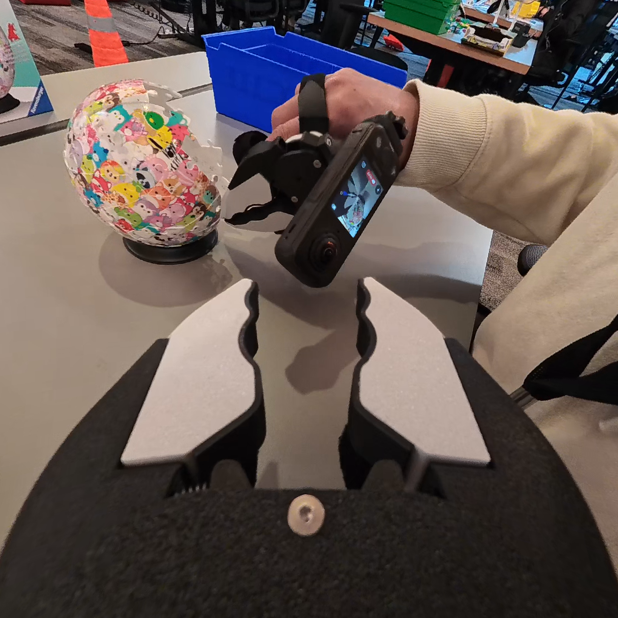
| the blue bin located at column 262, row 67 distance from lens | 438 millimeters |
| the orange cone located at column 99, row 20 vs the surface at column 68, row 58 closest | The orange cone located at column 99, row 20 |
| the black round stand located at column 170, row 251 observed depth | 296 millimeters |
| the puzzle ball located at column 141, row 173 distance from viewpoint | 212 millimeters |
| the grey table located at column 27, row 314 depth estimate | 238 millimeters |
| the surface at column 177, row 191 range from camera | 227 millimeters |
